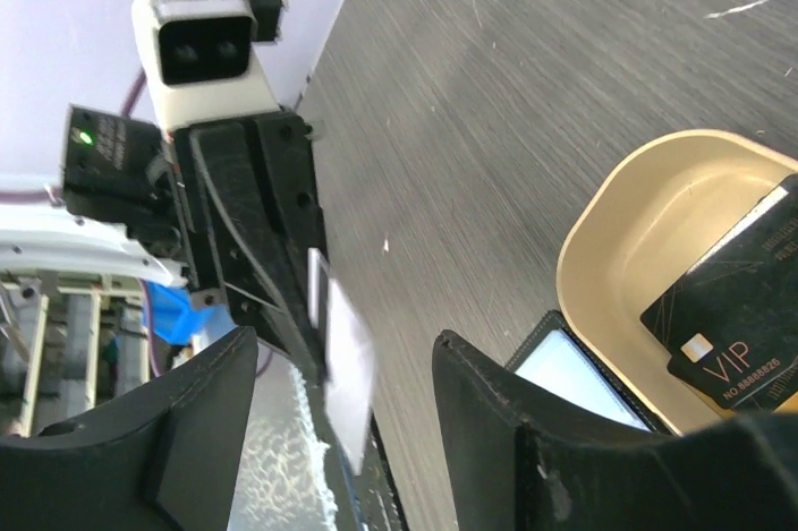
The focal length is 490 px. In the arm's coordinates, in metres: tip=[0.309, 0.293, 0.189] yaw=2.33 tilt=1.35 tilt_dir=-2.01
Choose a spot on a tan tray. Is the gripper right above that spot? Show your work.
Tan tray: pixel (676, 195)
Spot straight below the gripper: (598, 358)
Offset right in the image ≈ 0.031 m
Offset up in the image ≈ 0.074 m
Image right, in the arm's axes = (cos(yaw), sin(yaw)) = (cos(2.33), sin(2.33)) = (-0.688, 0.725)
Image up, in the arm's axes = (-sin(yaw), cos(yaw)) = (-0.725, -0.688)
Move = offset right × image right + offset up × image up = 0.031 × (-0.688, 0.725) + 0.074 × (-0.725, -0.688) = (-0.075, -0.028) m
New position = tip + move = (0.309, 0.293) + (-0.075, -0.028) = (0.234, 0.265) m
Length of the move = √((-0.075)² + (-0.028)²) = 0.080 m
Lined up (within 0.02 m)? 0.080 ≥ 0.02, so no
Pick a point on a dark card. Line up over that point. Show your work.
Dark card: pixel (743, 322)
Spot straight below the gripper: (598, 358)
Offset right in the image ≈ 0.046 m
Offset up in the image ≈ 0.011 m
Image right, in the arm's axes = (cos(yaw), sin(yaw)) = (cos(2.33), sin(2.33)) = (-0.688, 0.725)
Image up, in the arm's axes = (-sin(yaw), cos(yaw)) = (-0.725, -0.688)
Move = offset right × image right + offset up × image up = 0.046 × (-0.688, 0.725) + 0.011 × (-0.725, -0.688) = (-0.040, 0.026) m
New position = tip + move = (0.309, 0.293) + (-0.040, 0.026) = (0.269, 0.319) m
Length of the move = √((-0.040)² + 0.026²) = 0.048 m
Lined up before moving (within 0.02 m)? 0.048 ≥ 0.02, so no
